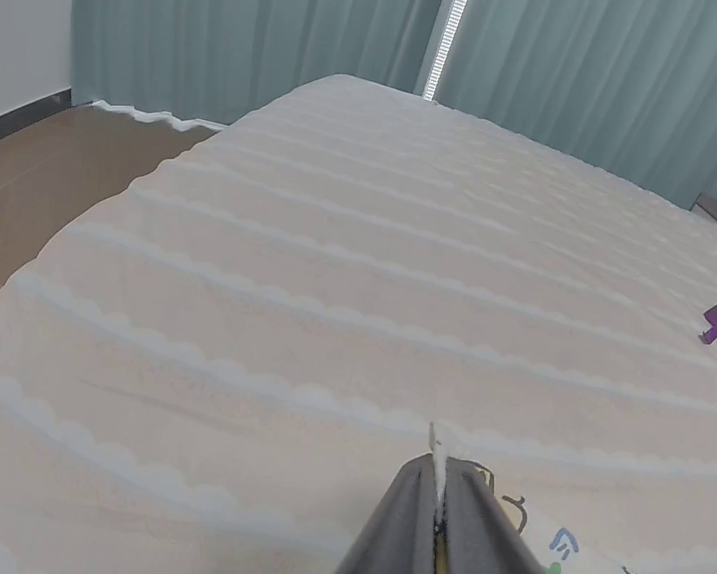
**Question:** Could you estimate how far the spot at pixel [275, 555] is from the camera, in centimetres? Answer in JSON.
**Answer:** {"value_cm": 15.9}

